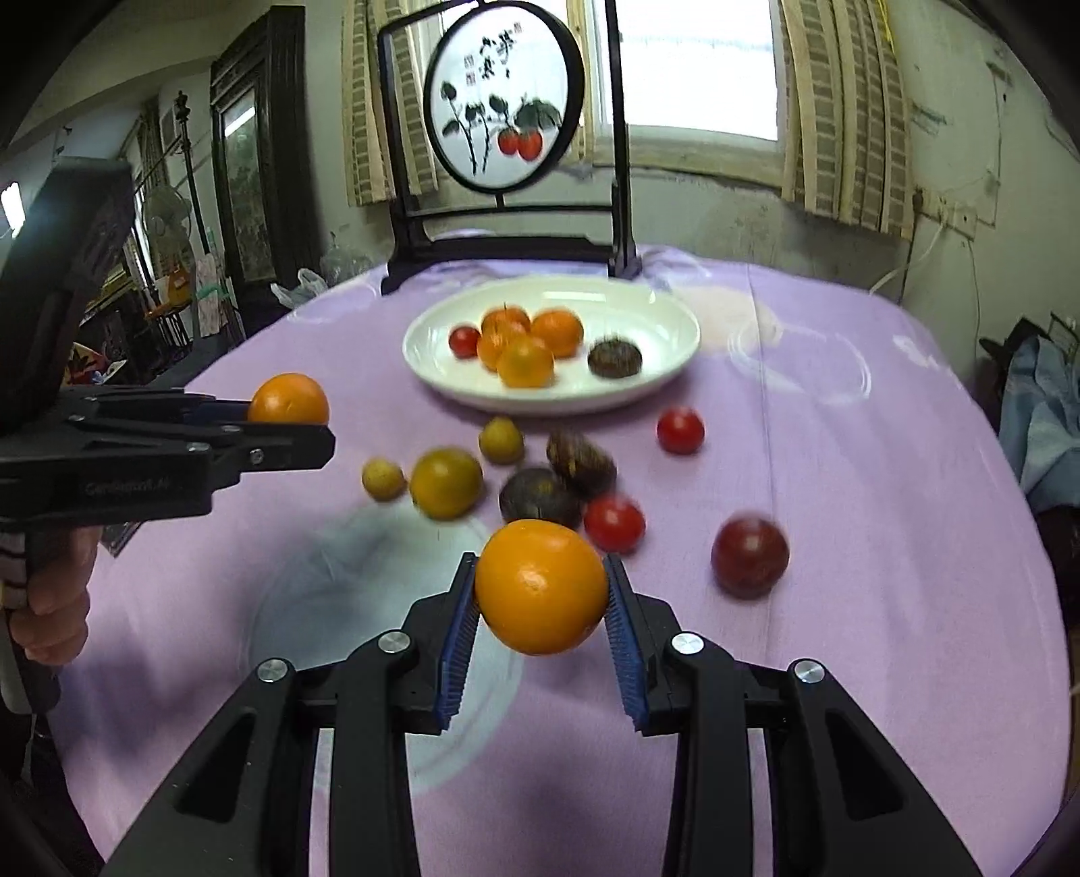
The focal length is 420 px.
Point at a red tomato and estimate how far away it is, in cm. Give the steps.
Location: (613, 519)
Edge pixels: (592, 501), (636, 545)
Apparent size = sqrt((636 - 592)^2 + (545 - 501)^2) = 62 px
Actual size ≈ 3.1 cm
Distance from the camera = focal length * actual size / apparent size = 420 * 3.1 / 62 = 21.0 cm
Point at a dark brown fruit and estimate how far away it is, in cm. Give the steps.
Location: (534, 491)
Edge pixels: (500, 492), (580, 500)
Apparent size = sqrt((580 - 500)^2 + (500 - 492)^2) = 80 px
Actual size ≈ 4.2 cm
Distance from the camera = focal length * actual size / apparent size = 420 * 4.2 / 80 = 22.1 cm
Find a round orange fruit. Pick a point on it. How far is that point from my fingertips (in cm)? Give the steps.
Where the fingertips would meet: pixel (545, 574), depth ≈ 12.9 cm
Round orange fruit: pixel (541, 583), depth ≈ 9.8 cm
Ahead = object depth - fingertip depth = 9.8 - 12.9 = -3.1 cm
Right of the fingertips ≈ -0.1 cm
Down from the fingertips ≈ -0.7 cm
Straight-line distance = sqrt(ahead^2 + right^2 + down^2) = sqrt((-3.1)^2 + (-0.1)^2 + (-0.7)^2) = 3.2 cm
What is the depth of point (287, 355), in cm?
42.2
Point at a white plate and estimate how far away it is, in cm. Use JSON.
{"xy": [650, 318], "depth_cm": 37.6}
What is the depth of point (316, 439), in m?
0.140
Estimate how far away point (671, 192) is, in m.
0.879
